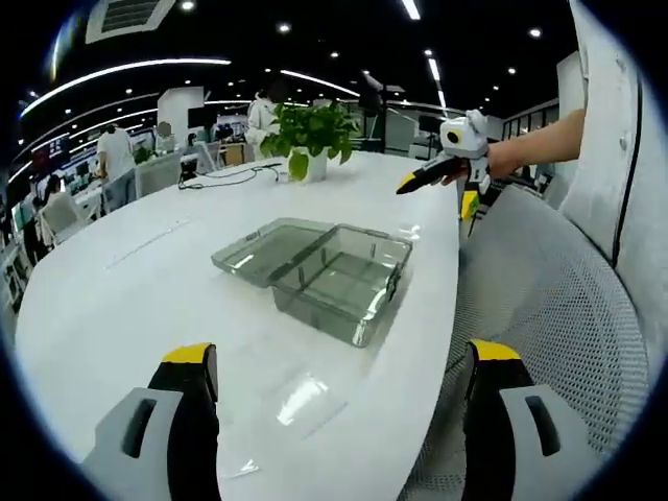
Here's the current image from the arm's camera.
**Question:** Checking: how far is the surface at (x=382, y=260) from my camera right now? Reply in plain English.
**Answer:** 321 millimetres or so.

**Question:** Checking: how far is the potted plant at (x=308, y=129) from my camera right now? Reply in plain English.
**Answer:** 638 millimetres or so.

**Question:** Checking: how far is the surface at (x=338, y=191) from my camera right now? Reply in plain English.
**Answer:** 657 millimetres or so.

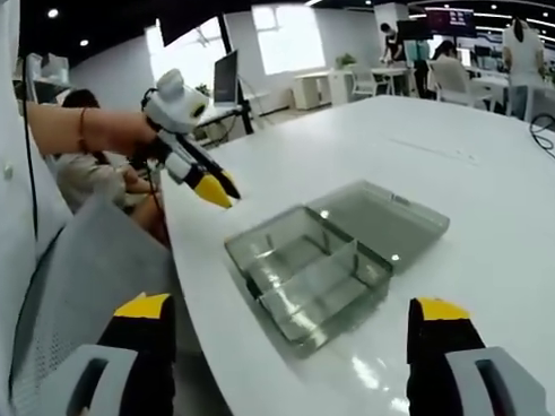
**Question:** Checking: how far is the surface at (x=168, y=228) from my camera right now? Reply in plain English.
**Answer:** 441 millimetres or so.

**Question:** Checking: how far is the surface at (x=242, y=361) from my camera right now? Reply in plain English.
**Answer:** 199 millimetres or so.

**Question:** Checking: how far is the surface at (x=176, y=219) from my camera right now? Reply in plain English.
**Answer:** 463 millimetres or so.

